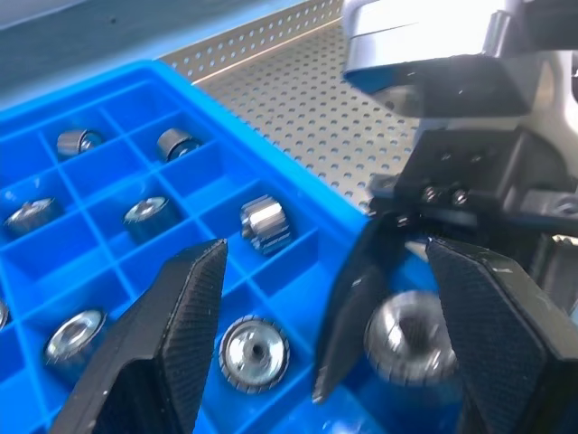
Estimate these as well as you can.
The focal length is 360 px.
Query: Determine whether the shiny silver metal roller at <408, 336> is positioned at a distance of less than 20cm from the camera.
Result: Yes
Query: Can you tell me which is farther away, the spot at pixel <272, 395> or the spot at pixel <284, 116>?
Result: The spot at pixel <284, 116>
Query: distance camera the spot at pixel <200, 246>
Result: 9.3cm
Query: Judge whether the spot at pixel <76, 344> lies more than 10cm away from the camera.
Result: Yes
